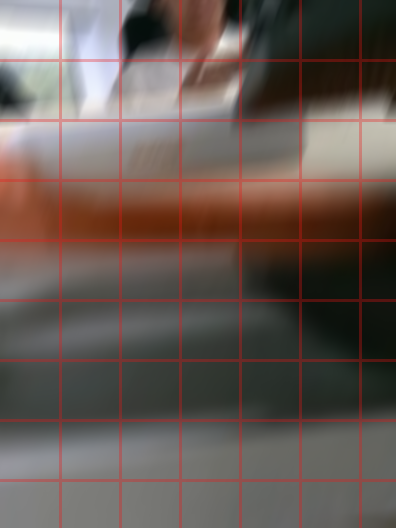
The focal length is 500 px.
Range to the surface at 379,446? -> 74 mm
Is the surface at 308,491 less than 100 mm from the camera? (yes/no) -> yes
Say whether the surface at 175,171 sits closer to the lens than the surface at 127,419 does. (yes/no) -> no
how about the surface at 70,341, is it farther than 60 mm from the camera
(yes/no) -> yes
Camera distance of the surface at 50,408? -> 90 mm
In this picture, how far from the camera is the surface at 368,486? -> 72 mm
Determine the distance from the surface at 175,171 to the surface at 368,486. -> 248 mm
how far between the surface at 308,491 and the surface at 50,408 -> 46 mm
